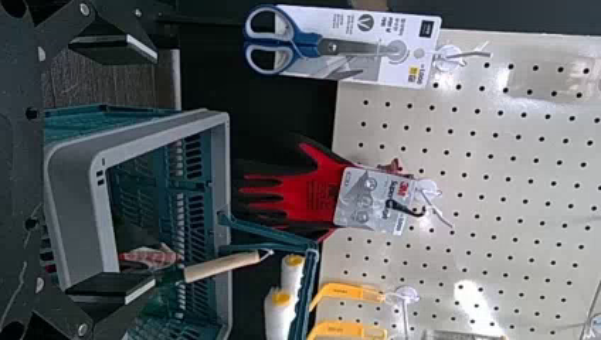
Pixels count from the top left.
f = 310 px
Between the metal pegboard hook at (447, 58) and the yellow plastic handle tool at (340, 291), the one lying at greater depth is the yellow plastic handle tool.
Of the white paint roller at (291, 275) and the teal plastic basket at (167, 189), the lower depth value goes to the teal plastic basket.
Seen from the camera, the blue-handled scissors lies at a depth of 33.5 centimetres.
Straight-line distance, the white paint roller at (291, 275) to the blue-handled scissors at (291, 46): 31.8 centimetres.
